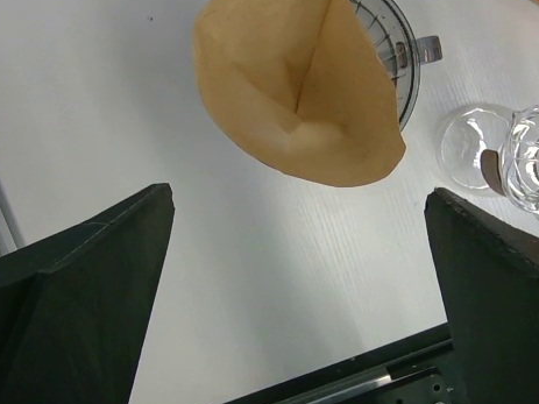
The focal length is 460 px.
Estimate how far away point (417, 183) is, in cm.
44.7
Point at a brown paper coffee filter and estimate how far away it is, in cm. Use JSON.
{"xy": [293, 82], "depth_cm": 27.2}
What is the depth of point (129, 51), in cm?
42.8
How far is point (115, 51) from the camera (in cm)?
42.8
